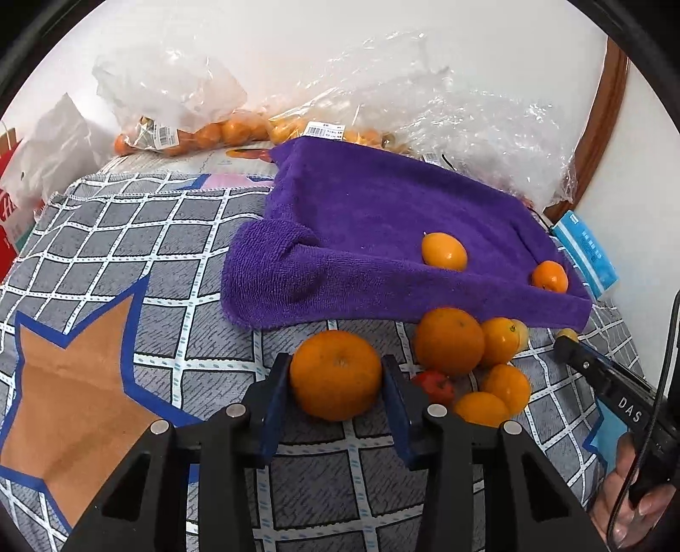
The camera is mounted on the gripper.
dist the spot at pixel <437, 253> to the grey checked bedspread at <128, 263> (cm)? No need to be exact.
22 centimetres.
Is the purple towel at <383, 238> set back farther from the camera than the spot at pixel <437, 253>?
Yes.
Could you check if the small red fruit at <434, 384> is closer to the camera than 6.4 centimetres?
No.
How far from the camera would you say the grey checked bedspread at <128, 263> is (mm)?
139 millimetres.
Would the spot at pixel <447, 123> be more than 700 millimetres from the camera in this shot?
No.
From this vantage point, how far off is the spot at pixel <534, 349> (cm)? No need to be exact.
17 centimetres.
